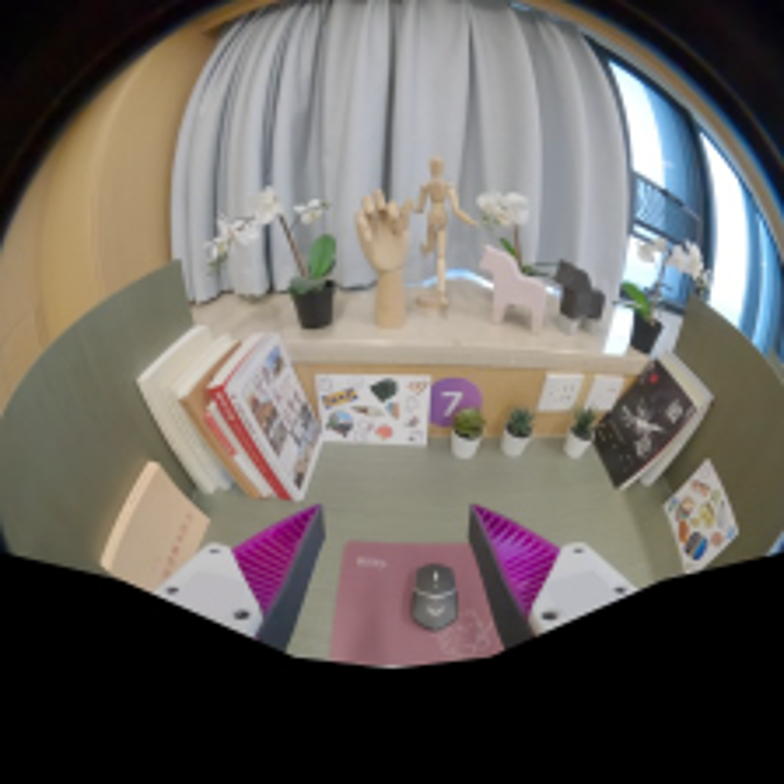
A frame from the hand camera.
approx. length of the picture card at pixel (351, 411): 0.212 meters
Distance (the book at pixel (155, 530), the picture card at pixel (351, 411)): 0.429 meters
